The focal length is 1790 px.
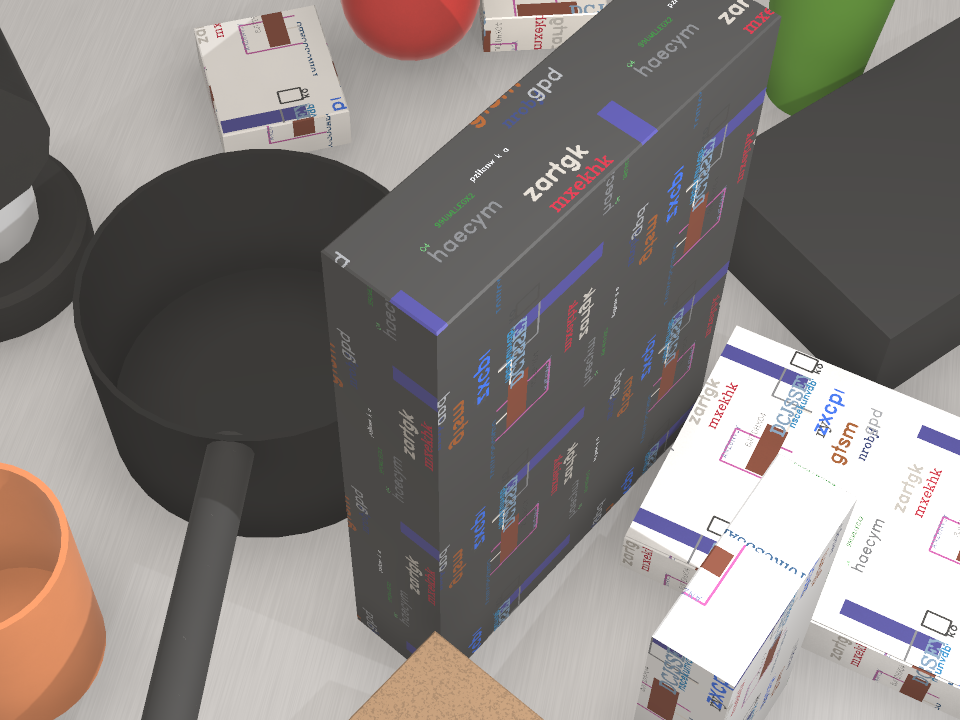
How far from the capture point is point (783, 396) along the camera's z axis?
0.89 m

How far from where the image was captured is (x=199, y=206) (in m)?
0.91

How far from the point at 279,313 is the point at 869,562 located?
12.97 inches

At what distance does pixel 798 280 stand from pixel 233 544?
328mm

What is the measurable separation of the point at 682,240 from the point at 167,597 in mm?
308

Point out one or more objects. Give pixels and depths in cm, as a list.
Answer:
- pot (216, 357): 92.8 cm

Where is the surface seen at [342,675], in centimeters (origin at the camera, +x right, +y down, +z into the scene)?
(-6.4, 14.7, 83.4)

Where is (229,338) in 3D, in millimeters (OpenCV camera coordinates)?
(-131, -11, 935)

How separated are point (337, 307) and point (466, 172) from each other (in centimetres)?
6.6

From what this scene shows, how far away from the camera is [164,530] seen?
87.6cm

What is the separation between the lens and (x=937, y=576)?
83.5cm

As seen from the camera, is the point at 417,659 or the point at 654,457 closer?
the point at 417,659

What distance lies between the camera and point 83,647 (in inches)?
31.68

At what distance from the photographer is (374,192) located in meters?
0.88

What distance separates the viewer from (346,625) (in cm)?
84.9

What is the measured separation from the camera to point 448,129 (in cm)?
102.2

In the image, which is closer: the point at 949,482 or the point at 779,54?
the point at 949,482
